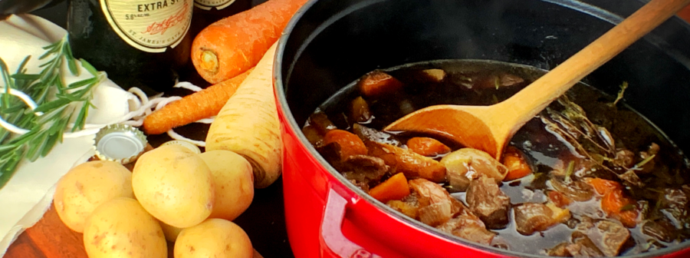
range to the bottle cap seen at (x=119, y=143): 17.4 inches.
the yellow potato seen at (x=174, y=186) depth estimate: 13.5 inches.
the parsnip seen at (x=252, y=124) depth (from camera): 16.8 inches.
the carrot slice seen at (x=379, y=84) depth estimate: 17.9 inches.
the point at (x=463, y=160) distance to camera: 15.6 inches.
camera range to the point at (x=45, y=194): 15.9 inches.
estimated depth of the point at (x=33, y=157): 16.5 inches.
